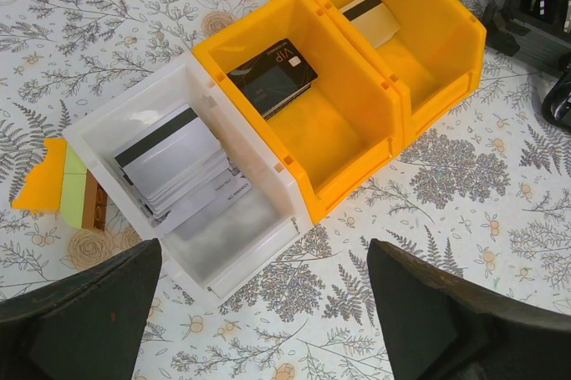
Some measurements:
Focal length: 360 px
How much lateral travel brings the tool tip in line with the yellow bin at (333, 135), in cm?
Probably 7 cm right.
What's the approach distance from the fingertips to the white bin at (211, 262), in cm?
9 cm along the approach axis.
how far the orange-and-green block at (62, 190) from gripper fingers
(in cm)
My estimate: 24 cm.
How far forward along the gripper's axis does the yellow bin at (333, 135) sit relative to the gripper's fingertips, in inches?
9 in or so.
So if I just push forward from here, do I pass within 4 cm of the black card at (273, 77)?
no
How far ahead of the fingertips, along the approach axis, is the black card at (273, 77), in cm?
The black card at (273, 77): 25 cm.
